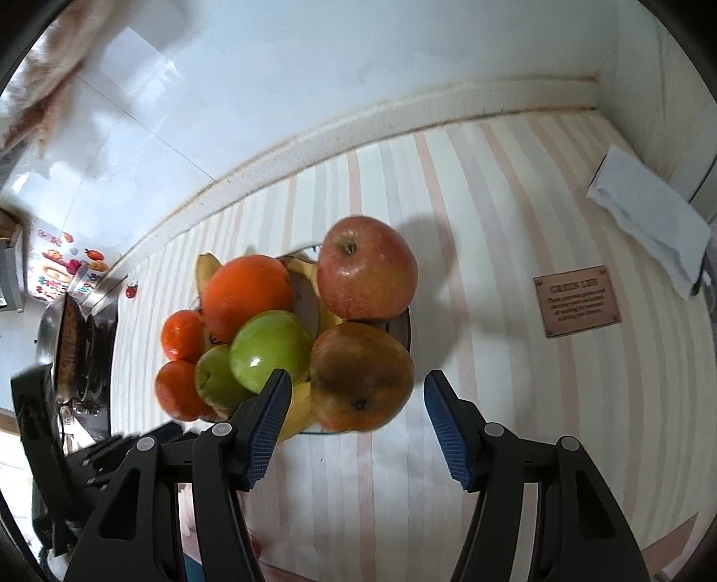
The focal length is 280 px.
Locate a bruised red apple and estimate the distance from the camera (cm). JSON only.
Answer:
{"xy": [360, 376], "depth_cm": 12.3}

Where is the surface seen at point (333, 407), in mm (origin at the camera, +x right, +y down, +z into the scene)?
(-11, 48, 124)

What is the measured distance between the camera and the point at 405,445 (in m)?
0.18

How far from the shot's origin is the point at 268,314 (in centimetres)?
17.0

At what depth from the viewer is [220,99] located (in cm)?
21.2

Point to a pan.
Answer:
[62, 344]

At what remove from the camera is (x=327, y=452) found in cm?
20.2

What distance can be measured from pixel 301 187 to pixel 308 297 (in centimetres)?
16.5

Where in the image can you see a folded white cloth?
(645, 215)

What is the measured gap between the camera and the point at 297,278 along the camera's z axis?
0.750 feet

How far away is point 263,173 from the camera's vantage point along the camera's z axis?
0.32m

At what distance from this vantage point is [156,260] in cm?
44.3

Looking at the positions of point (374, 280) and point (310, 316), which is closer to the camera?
point (374, 280)

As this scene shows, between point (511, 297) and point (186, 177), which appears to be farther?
point (186, 177)

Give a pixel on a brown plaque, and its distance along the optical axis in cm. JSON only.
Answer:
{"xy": [578, 301], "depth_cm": 15.8}

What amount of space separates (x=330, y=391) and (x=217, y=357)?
10.7 cm

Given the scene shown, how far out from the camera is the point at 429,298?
209 millimetres

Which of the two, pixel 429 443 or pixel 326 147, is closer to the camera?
pixel 429 443

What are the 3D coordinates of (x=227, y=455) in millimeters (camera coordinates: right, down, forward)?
(-37, 43, 64)

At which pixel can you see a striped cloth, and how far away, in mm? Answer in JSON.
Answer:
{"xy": [493, 201], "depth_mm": 209}

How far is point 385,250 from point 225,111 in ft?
0.87

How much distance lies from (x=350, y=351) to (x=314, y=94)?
0.882 feet
